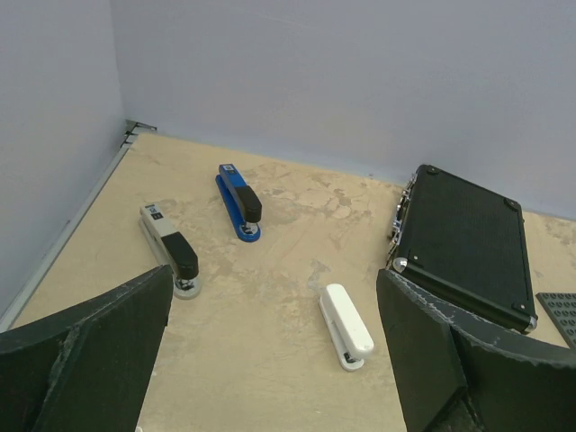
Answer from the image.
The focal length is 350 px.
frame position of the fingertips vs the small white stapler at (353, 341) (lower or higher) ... higher
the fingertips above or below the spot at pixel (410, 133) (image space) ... below
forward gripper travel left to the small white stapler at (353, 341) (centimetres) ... 8.3
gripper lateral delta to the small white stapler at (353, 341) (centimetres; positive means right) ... 7.8
